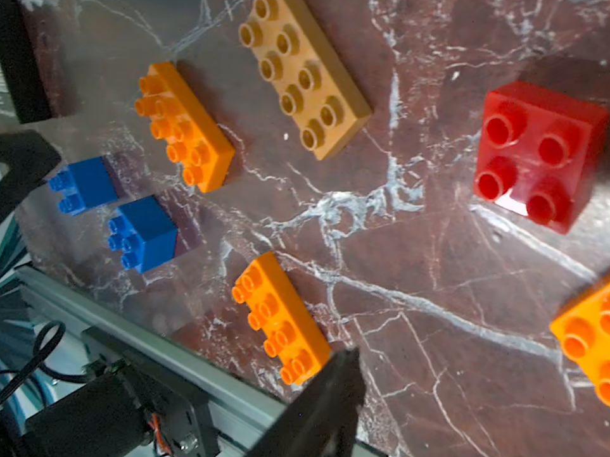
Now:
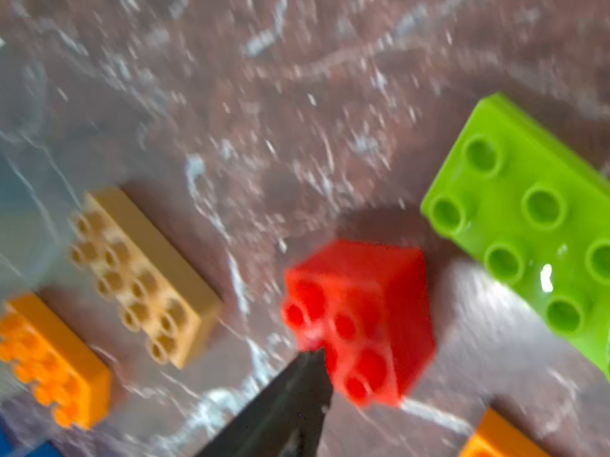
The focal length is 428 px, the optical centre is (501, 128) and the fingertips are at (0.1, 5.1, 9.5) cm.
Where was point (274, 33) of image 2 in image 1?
out of view
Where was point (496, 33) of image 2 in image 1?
out of view
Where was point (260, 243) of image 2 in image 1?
[431, 67]
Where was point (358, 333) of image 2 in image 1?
[564, 160]
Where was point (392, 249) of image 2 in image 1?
[582, 101]
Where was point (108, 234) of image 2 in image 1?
[283, 22]
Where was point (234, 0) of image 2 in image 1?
out of view
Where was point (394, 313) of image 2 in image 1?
[587, 156]
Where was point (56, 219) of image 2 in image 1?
out of view
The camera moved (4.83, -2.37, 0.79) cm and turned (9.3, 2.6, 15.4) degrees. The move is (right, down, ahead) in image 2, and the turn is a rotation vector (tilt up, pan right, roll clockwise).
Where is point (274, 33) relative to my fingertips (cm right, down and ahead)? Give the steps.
Same point in image 1: out of view, so can't triangulate
Estimated depth ≈ 12.2 cm
Right of the camera ≈ -6.5 cm
Down from the camera ≈ -2.5 cm
Offset = (right, down, depth) − fingertips = (-6.5, -2.5, 12.2) − (0.1, 5.1, 9.5) = (-6.6, -7.6, 2.7) cm
Is that point where the fingertips would close? no
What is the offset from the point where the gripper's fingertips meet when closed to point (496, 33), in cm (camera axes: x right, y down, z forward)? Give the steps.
Same point in image 1: out of view, so can't triangulate
Estimated depth ≈ 9.8 cm
Right of the camera ≈ -0.1 cm
Down from the camera ≈ -2.0 cm
Offset = (right, down, depth) − fingertips = (-0.1, -2.0, 9.8) − (0.1, 5.1, 9.5) = (-0.2, -7.1, 0.3) cm
Is that point where the fingertips would close? no
